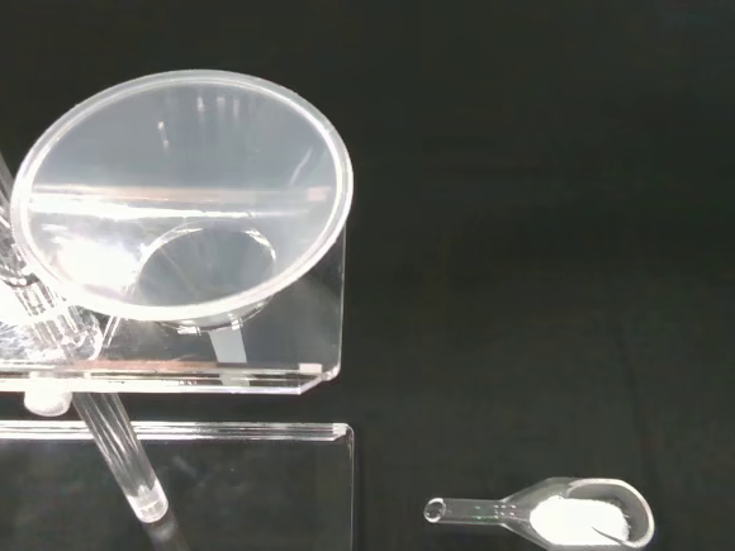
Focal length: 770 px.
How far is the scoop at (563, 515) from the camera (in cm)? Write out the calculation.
Physical span ~ 10.7 cm
Edge pixels: (423, 511), (654, 519)
Span in pixels = sqrt((654 - 423)**2 + (519 - 511)**2) = 231 px
Distance = focal length * physical span / span in pixels = 770 * 10.7 / 231 = 35.7 cm
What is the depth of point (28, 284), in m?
0.235
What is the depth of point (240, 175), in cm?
25.0
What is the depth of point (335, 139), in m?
0.224
